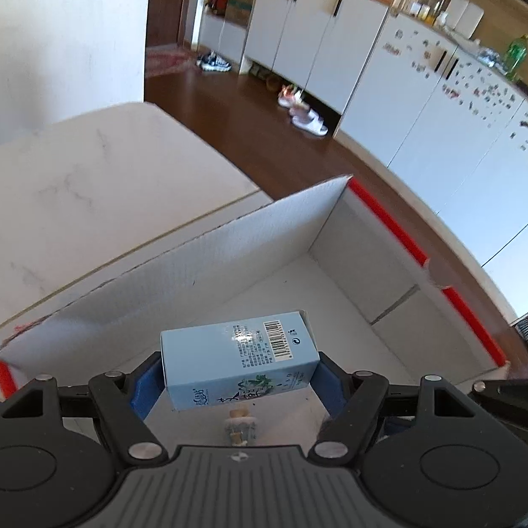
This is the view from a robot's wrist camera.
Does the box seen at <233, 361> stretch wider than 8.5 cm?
No

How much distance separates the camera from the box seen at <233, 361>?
Roughly 12.5 cm

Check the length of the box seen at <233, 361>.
Roughly 6.2 cm

